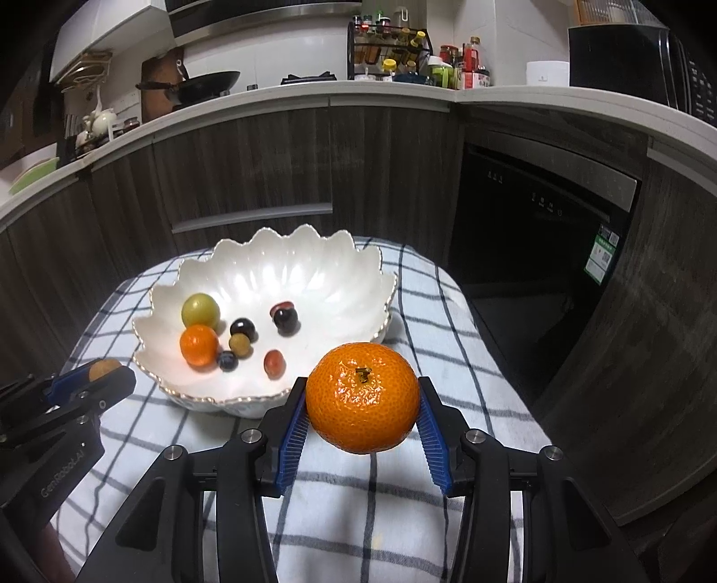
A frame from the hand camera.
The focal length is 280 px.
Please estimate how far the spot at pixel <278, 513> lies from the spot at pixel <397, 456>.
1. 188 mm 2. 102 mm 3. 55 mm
2.
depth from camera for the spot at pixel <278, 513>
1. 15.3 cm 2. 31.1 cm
1.
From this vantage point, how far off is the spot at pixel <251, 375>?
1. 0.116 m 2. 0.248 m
2.
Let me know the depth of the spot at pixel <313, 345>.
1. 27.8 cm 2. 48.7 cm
1.
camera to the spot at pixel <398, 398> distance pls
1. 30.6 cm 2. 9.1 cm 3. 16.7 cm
2.
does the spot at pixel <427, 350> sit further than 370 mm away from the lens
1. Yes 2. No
2.
